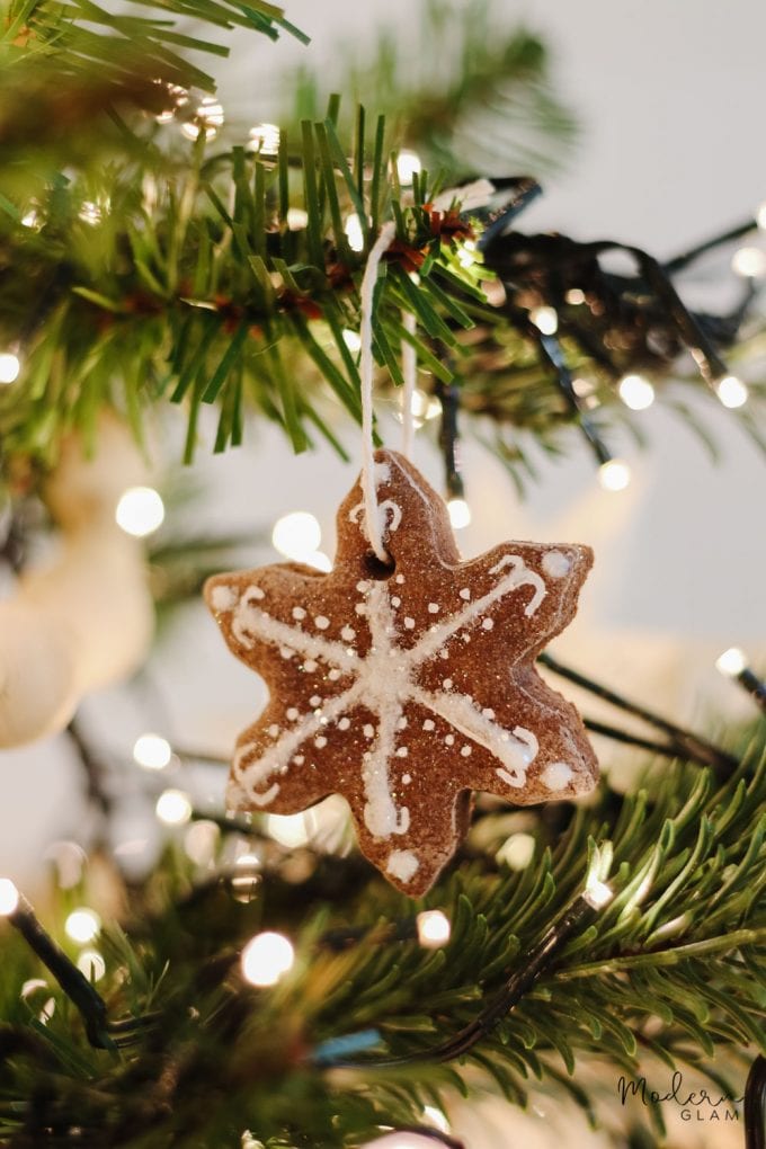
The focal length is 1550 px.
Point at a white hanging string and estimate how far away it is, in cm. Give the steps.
Position in the image: (366, 391)
Edge pixels: (375, 554), (385, 223)
Span in the image = sqrt((385 - 375)**2 + (554 - 223)**2) = 331 px
Real span ~ 5.5 cm
Distance = focal length * real span / span in the image = 1550 * 5.5 / 331 = 25.8 cm
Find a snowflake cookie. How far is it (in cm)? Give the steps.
Position in the image: (404, 678)
Edge pixels: (394, 454), (418, 892)
Span in the image = sqrt((418 - 394)**2 + (892 - 454)**2) = 439 px
Real span ~ 7.6 cm
Distance = focal length * real span / span in the image = 1550 * 7.6 / 439 = 26.8 cm
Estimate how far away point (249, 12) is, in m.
0.24
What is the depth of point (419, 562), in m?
0.27
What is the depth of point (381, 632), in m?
0.27
